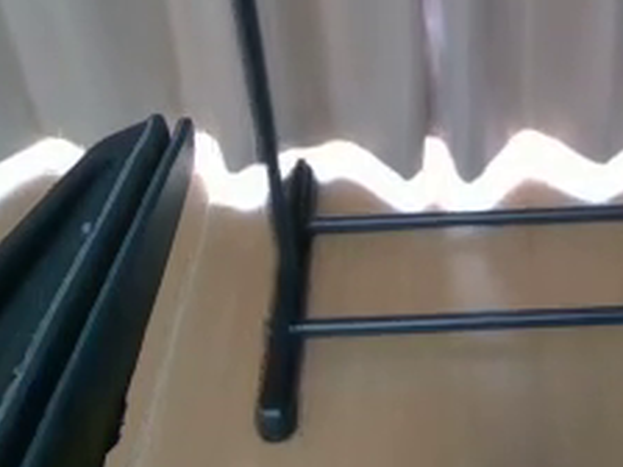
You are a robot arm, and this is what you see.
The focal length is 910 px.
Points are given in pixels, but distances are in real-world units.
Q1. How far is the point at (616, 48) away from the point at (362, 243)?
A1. around 0.380m

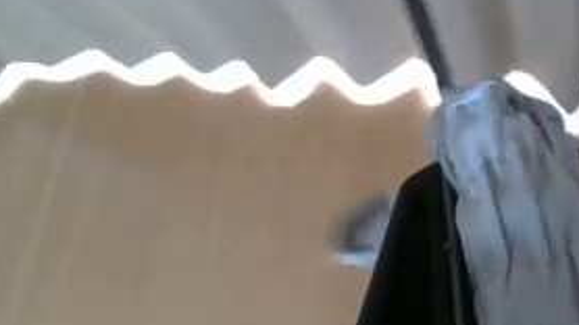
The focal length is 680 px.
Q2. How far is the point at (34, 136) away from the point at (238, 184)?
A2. around 0.560m

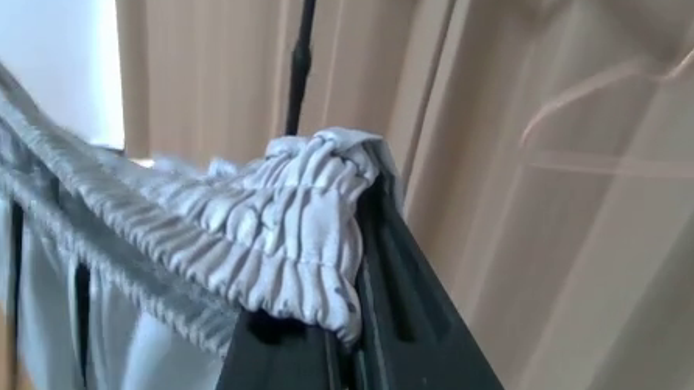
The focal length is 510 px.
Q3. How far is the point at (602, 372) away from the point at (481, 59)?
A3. around 0.476m

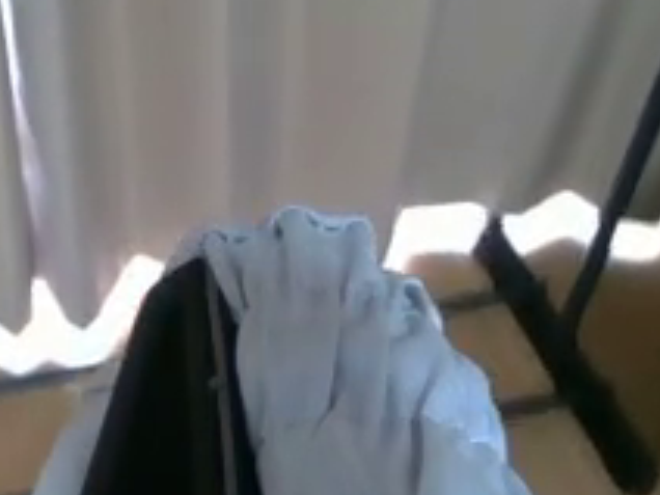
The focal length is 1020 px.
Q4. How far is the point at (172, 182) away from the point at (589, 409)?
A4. around 0.517m

